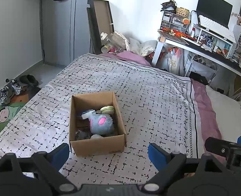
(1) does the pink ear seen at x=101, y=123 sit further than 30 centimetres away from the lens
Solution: yes
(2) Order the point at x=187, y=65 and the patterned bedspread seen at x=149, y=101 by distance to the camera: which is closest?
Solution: the patterned bedspread seen at x=149, y=101
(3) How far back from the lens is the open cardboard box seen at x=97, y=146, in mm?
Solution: 377 millimetres
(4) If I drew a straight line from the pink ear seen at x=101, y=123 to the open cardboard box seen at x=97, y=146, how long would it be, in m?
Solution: 0.071 metres
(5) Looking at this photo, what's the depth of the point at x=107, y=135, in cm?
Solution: 45.0 centimetres
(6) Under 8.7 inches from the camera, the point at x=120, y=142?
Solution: no
